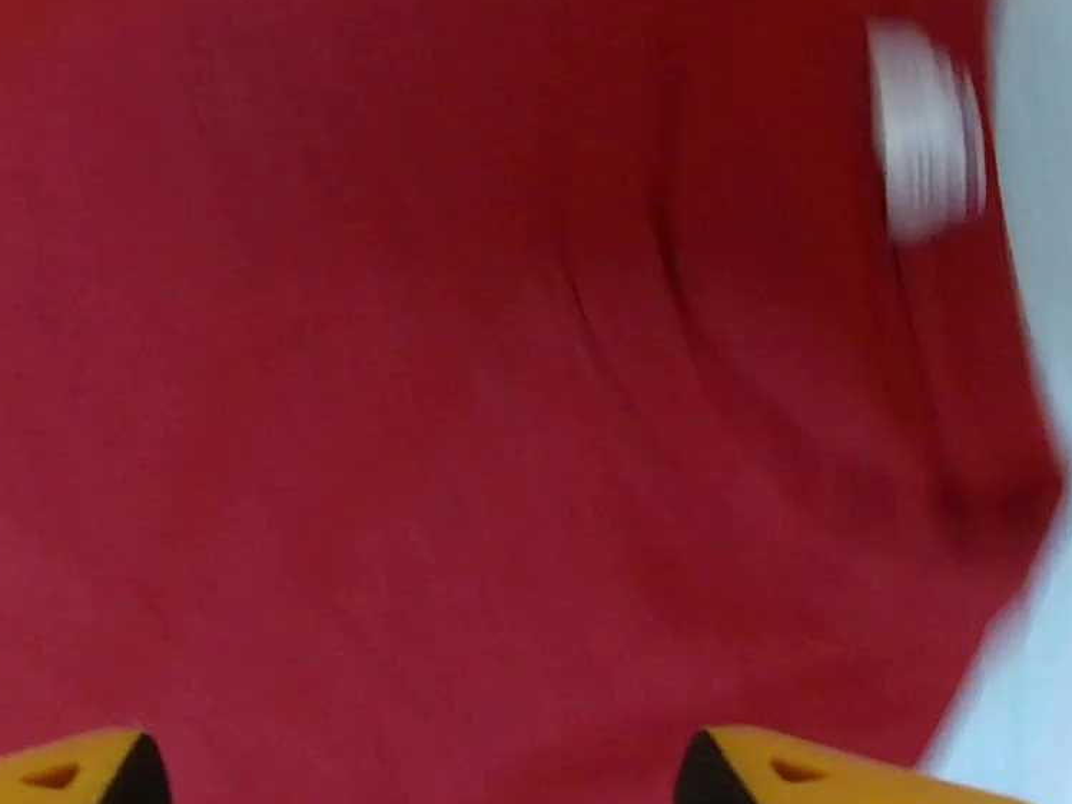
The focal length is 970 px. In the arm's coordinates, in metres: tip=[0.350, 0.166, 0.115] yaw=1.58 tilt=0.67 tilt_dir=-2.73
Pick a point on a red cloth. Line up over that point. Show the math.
Red cloth: at (271, 268)
Spot straight below the gripper: (559, 564)
Offset right in the image: about -0.065 m
Offset up in the image: about 0.066 m
Image right, in the arm's axes = (cos(yaw), sin(yaw)) = (cos(1.58), sin(1.58)) = (-0.009, 1.000)
Image up, in the arm's axes = (-sin(yaw), cos(yaw)) = (-1.000, -0.009)
Move = offset right * image right + offset up * image up = -0.065 * (-0.009, 1.000) + 0.066 * (-1.000, -0.009) = (-0.065, -0.066) m
Target = tip + move = (0.350, 0.166) + (-0.065, -0.066) = (0.285, 0.100) m
Distance to move = sqrt((-0.065)^2 + (-0.066)^2) = 0.093 m
Lined up before moving (within 0.02 m)? 0.093 >= 0.02, so no
